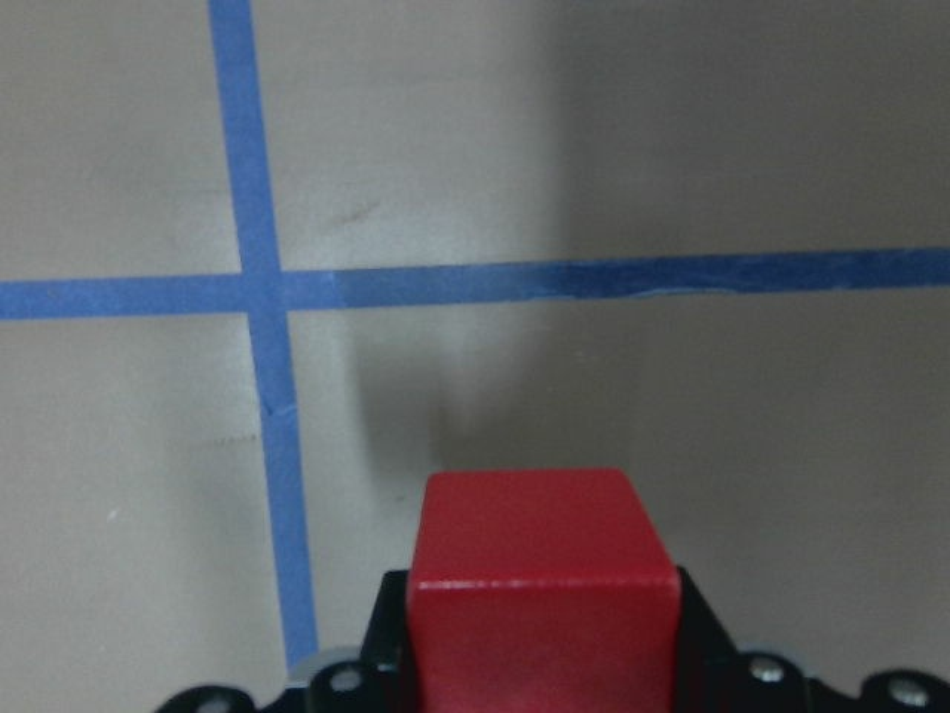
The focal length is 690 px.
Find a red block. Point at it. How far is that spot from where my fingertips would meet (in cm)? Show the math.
Where the fingertips would meet: pixel (532, 605), depth ≈ 16.0 cm
Red block: pixel (545, 580), depth ≈ 12.5 cm
Forward = object depth - fingertip depth = 12.5 - 16.0 = -3.5 cm
Right of the fingertips ≈ 0.0 cm
Down from the fingertips ≈ -1.8 cm
Straight-line distance = √(forward² + right² + down²) = √((-3.5)² + 0.0² + (-1.8)²) = 3.9 cm
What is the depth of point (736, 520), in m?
0.204
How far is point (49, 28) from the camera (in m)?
0.176
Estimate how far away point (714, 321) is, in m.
0.190
